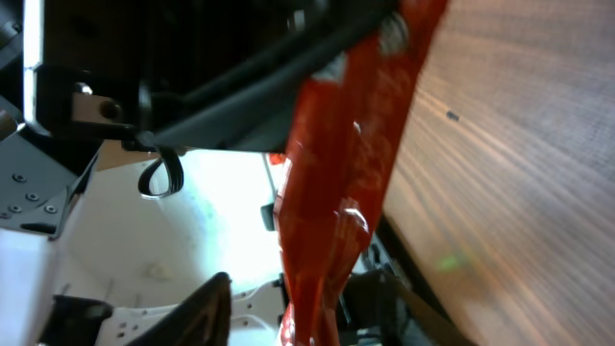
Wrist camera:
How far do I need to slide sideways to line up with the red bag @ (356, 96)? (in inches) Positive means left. -0.5
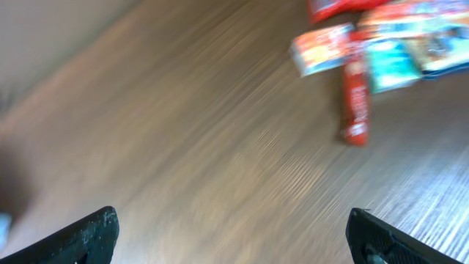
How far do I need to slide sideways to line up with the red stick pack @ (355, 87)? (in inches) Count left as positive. -6.4
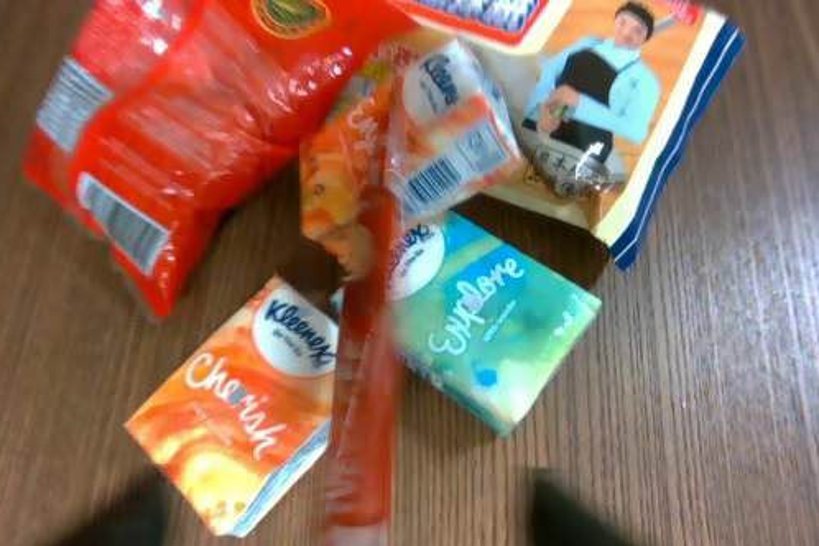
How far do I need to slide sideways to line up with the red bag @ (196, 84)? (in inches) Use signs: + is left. 2.2
